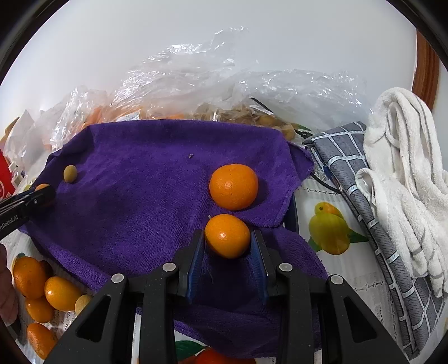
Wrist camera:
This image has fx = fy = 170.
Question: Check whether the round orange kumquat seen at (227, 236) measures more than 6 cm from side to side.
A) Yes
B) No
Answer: B

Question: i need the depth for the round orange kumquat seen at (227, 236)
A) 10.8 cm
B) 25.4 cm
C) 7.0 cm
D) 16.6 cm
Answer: A

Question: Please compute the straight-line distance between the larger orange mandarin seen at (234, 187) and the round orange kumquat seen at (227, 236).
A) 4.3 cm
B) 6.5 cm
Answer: A

